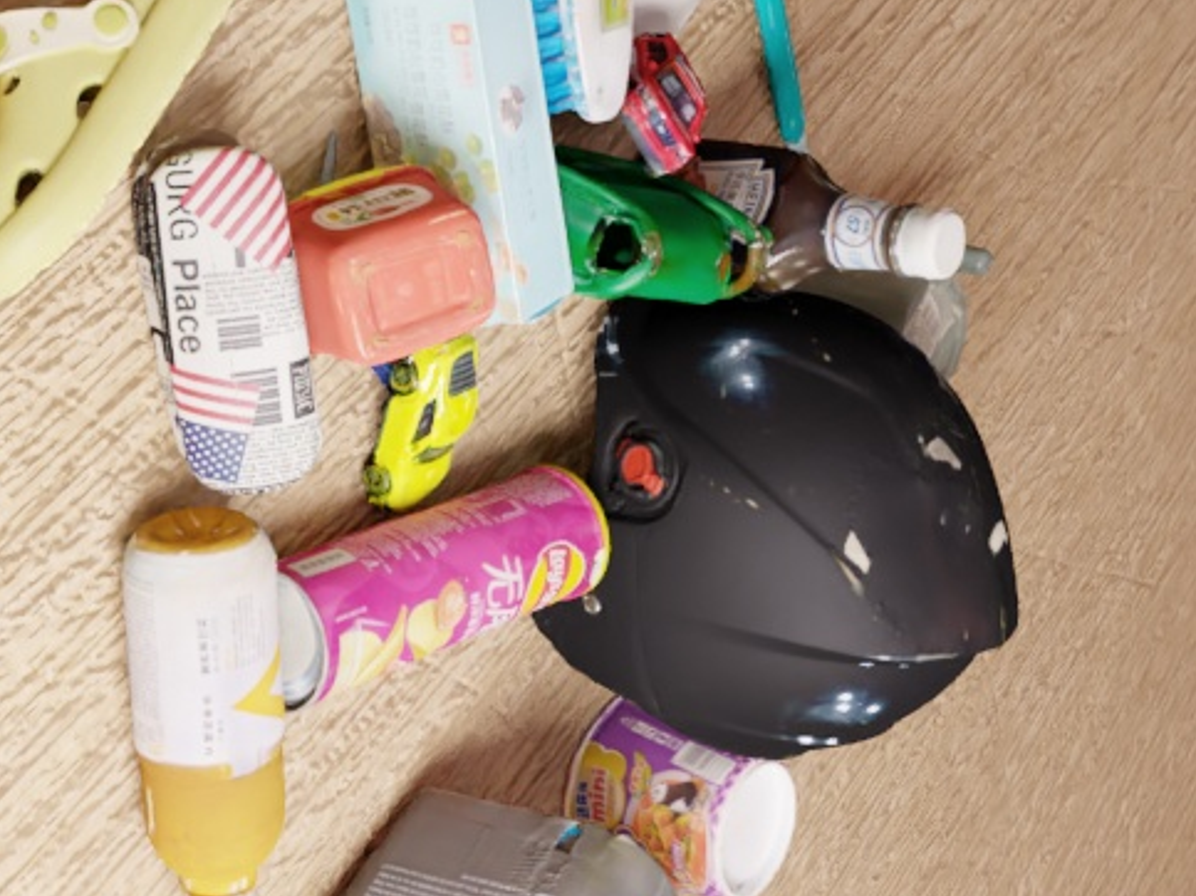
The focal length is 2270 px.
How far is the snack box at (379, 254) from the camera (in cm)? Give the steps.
Edges: (296, 265), (492, 265)
Actual size across the view ≈ 8.9 cm
Size in the image = 492 - 296 = 196 px
Distance = focal length × actual size / size in the image = 2270 × 8.9 / 196 = 103.1 cm
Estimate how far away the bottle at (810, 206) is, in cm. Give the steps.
Edges: (672, 171), (950, 279)
Actual size across the view ≈ 16.0 cm
Size in the image = √((950 - 672)² + (279 - 171)²) = 298 px
Distance = focal length × actual size / size in the image = 2270 × 16.0 / 298 = 121.9 cm
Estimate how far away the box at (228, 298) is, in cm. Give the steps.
Edges: (200, 146), (253, 494)
Actual size across the view ≈ 15.4 cm
Size in the image = √((253 - 200)² + (494 - 146)²) = 352 px
Distance = focal length × actual size / size in the image = 2270 × 15.4 / 352 = 99.3 cm
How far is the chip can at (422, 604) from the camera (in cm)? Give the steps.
Edges: (278, 648), (606, 519)
Actual size across the view ≈ 17.3 cm
Size in the image = √((606 - 278)² + (648 - 519)²) = 352 px
Distance = focal length × actual size / size in the image = 2270 × 17.3 / 352 = 111.6 cm
